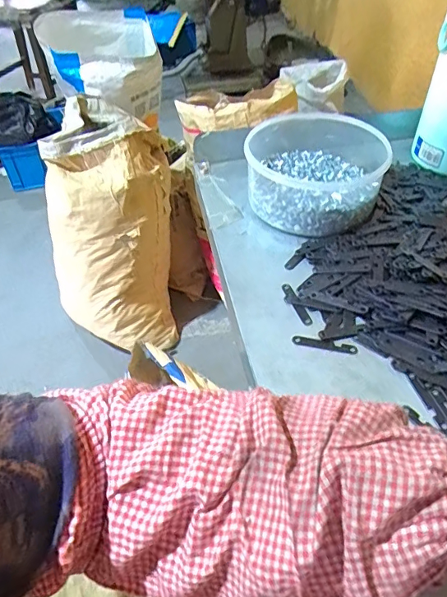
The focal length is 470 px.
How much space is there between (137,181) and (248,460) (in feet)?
3.378

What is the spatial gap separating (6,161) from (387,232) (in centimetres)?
200.8

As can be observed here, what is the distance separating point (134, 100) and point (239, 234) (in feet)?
3.779

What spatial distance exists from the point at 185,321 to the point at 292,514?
4.240 feet

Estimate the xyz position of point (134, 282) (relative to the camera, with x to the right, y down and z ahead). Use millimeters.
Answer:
(-245, -44, 1291)

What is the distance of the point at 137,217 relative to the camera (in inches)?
47.79

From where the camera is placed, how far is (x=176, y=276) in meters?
1.630

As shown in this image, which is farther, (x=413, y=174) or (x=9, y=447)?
(x=413, y=174)

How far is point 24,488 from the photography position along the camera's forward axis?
22.6cm

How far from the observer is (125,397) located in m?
0.284

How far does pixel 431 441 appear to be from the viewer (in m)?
0.239

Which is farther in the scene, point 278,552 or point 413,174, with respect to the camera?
point 413,174

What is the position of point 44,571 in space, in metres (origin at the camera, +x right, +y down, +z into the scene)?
(-0.092, 0.140, 0.241)

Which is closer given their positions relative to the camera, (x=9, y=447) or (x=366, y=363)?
(x=9, y=447)

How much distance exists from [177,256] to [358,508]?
1429mm

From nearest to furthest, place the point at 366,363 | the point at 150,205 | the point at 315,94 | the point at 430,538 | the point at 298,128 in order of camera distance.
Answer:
the point at 430,538, the point at 366,363, the point at 298,128, the point at 150,205, the point at 315,94

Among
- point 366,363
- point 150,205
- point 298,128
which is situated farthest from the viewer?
point 150,205

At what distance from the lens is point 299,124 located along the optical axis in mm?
544

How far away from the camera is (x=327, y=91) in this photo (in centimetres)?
203.0

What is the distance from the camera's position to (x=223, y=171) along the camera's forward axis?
595 millimetres

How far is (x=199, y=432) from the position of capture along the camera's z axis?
26.7 centimetres

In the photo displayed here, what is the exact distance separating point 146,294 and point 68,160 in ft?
1.331

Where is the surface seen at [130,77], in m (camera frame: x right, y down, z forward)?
(-0.279, -0.661, 1.407)
